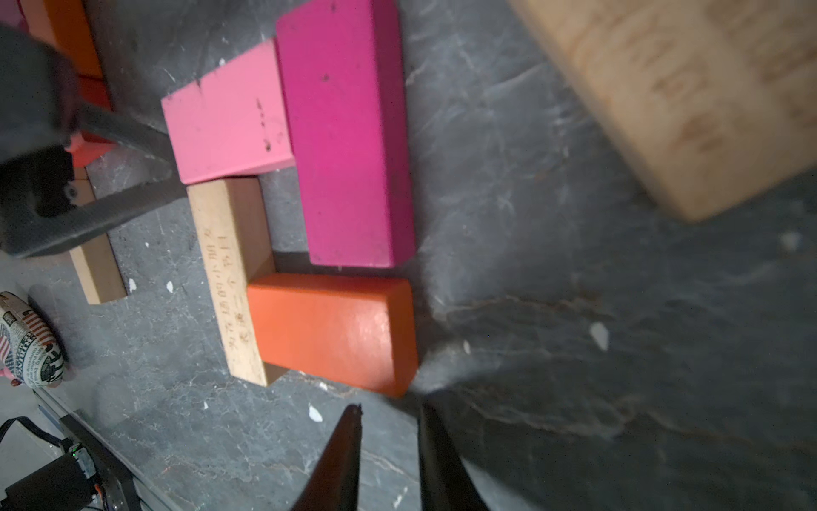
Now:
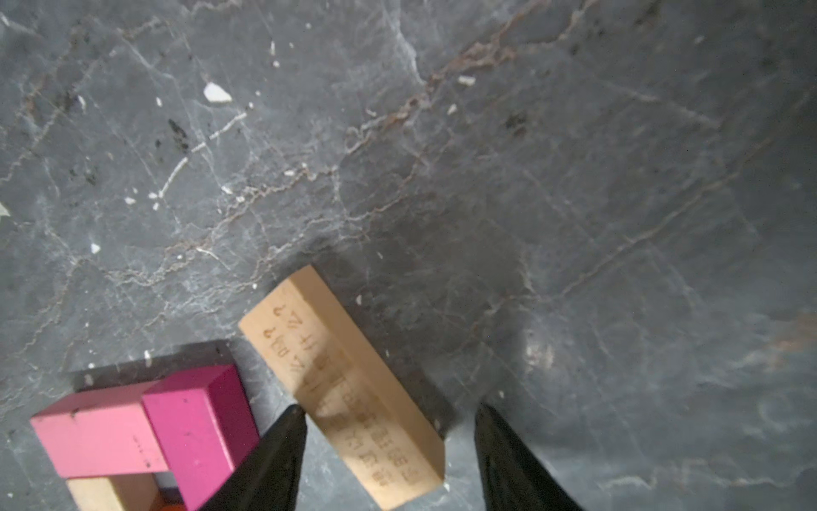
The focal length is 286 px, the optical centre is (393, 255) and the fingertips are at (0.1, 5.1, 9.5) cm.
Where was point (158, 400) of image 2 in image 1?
[295, 18]
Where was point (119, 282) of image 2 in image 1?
out of view
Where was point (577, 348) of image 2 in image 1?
out of view
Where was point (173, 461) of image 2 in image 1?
[299, 136]
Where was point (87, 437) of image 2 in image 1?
[210, 114]
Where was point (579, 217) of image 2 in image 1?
out of view
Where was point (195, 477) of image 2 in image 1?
[324, 162]
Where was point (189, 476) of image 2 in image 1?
[316, 161]
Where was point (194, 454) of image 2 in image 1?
[329, 116]
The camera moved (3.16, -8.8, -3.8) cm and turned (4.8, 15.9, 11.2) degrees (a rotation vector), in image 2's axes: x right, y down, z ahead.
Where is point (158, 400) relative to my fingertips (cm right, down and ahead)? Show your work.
Match in image 1: (295, 18)
Lens distortion: small
Without the rotation = (295, 18) rotated by (-4.8, -15.9, -11.2) degrees = (155, 54)
Disparity in y = 54 − 400 = -346 px
Pixels from centre = 54 − 255 = -201 px
Depth = (focal length × move down − pixels from centre × move ahead) / disparity = (286 × (-8.8) − (-201) × (-3.8)) / (-346) = (-2516.8 − 763.8) / (-346) = -3280.6 / (-346) = 9.5 cm
Right of the camera ≈ -7.8 cm
Down from the camera ≈ 4.5 cm
Offset = (right, down, depth) − fingertips = (-7.8, 4.5, 9.5) − (0.1, 5.1, 9.5) = (-7.9, -0.6, 0.0) cm
Would closing now pinch that exact spot? no
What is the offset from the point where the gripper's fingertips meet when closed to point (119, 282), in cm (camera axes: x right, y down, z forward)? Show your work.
Match in image 1: out of view, so can't triangulate
Estimated depth ≈ 11.2 cm
Right of the camera = (x − centre x) × depth / focal length = (119 − 393) × 11.2 / 286 = -10.7 cm
Down from the camera = (y − centre y) × depth / focal length = (282 − 255) × 11.2 / 286 = 1.1 cm
Offset = (right, down, depth) − fingertips = (-10.7, 1.1, 11.2) − (0.1, 5.1, 9.5) = (-10.8, -4.0, 1.7) cm
Would closing now pinch that exact spot? no
